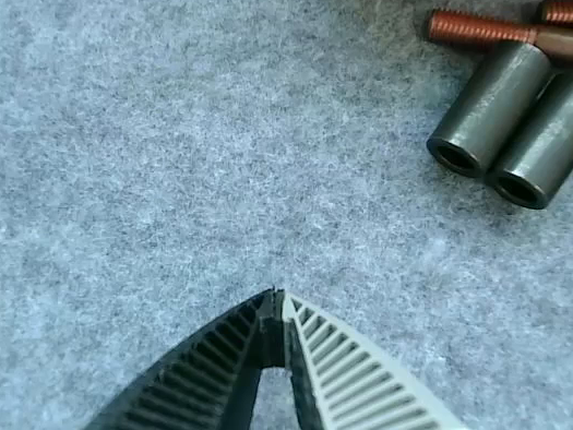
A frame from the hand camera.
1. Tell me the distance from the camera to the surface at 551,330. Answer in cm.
12.8 cm.
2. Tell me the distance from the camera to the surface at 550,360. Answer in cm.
12.7 cm.
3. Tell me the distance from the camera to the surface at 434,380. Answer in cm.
12.8 cm.
